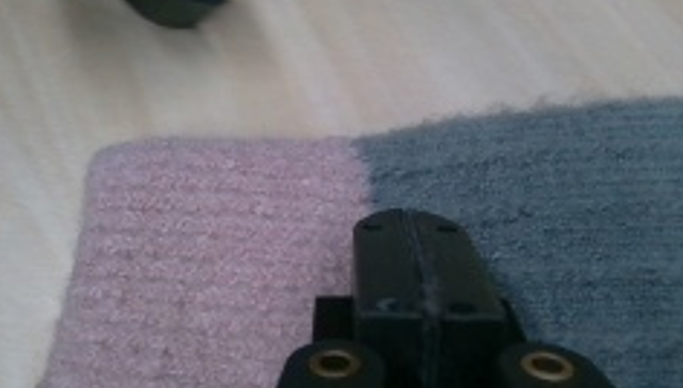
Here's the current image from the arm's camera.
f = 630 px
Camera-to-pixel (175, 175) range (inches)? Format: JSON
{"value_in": 5.3}
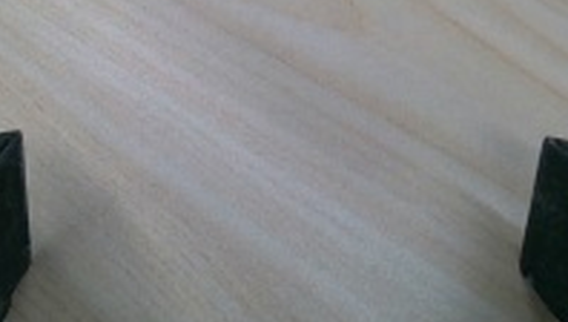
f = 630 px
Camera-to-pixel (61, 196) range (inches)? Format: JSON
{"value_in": 4.2}
